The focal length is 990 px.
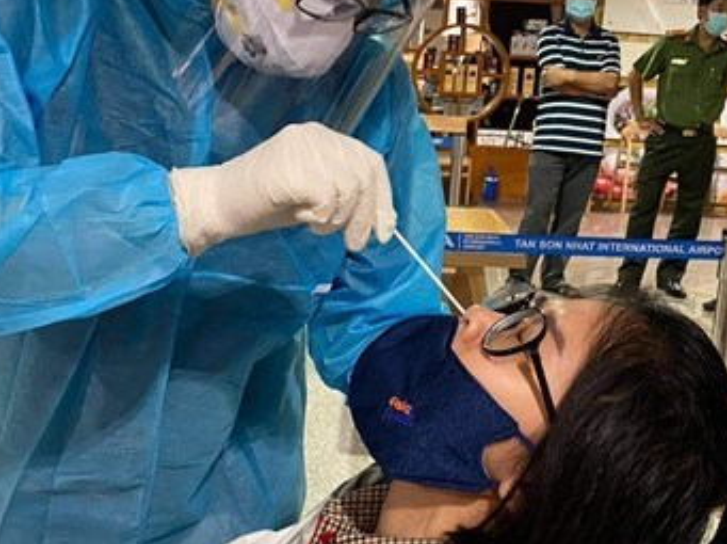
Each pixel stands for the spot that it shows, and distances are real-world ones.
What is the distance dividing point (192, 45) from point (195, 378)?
322mm

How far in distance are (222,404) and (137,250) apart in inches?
10.2

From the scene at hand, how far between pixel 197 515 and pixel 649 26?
8370 millimetres

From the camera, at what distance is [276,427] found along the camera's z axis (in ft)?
3.63

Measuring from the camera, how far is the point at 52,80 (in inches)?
35.3

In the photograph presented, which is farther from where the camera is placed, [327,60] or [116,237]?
[327,60]

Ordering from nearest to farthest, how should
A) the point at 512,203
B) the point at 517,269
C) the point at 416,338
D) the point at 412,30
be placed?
the point at 416,338 → the point at 412,30 → the point at 517,269 → the point at 512,203

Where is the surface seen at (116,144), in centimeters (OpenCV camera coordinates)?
(-24, -12, 95)

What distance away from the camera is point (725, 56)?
495 centimetres

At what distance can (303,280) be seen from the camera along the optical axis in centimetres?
103

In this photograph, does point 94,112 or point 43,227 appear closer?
point 43,227

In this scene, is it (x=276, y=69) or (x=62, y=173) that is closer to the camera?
(x=62, y=173)

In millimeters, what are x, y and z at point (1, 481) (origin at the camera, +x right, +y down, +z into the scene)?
(-349, 202, 962)

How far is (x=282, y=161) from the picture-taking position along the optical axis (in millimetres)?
822

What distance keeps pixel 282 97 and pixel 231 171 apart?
0.22 meters

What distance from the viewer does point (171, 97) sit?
3.13 feet

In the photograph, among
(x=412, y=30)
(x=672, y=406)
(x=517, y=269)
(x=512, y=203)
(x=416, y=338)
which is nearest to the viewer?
(x=672, y=406)

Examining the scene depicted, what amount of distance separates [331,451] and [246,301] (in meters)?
2.04

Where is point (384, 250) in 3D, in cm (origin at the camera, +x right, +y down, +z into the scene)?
(2, -2, 115)

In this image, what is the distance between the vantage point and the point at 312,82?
3.39 ft

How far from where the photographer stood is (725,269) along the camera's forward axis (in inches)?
93.2

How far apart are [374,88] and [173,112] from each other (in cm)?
23

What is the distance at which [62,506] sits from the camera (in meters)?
0.96
